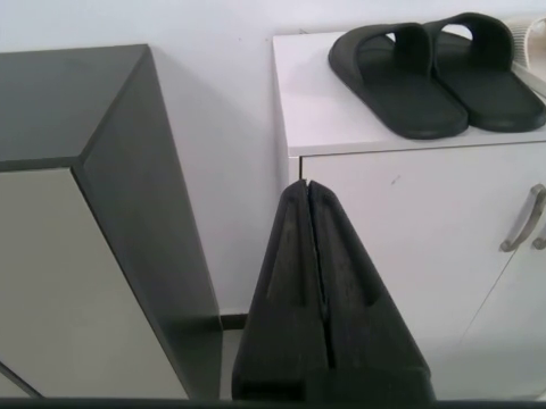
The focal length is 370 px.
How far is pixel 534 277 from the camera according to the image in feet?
1.228

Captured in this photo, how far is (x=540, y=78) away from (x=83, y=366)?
0.580 m

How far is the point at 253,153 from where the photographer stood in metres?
0.552

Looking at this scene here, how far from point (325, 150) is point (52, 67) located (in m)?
0.319

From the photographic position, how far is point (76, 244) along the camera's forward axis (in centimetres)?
32.0

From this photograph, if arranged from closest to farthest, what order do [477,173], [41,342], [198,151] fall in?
[477,173] < [41,342] < [198,151]

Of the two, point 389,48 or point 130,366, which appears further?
point 130,366

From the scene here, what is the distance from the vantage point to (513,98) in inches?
10.23

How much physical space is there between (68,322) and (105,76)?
0.263 meters

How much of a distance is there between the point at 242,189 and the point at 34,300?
320 mm

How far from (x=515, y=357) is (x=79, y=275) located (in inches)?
22.47

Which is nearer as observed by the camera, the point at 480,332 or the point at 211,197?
the point at 480,332

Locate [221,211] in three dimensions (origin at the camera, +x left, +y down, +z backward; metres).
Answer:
(0.087, 0.013, -0.630)

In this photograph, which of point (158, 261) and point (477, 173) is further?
point (158, 261)

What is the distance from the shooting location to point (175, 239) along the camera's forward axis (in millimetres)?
516

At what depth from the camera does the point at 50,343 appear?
1.422 ft

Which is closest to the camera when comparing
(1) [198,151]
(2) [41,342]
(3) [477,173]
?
(3) [477,173]

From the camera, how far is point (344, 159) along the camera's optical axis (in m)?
0.262

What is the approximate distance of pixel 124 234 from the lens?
13.34 inches

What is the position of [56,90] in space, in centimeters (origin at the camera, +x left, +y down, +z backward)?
(20.3, -10.7, -35.0)

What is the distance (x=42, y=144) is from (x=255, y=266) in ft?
1.670

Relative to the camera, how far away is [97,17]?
1.379ft

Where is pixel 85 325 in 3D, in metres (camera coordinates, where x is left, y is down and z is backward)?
(0.207, 0.134, -0.410)
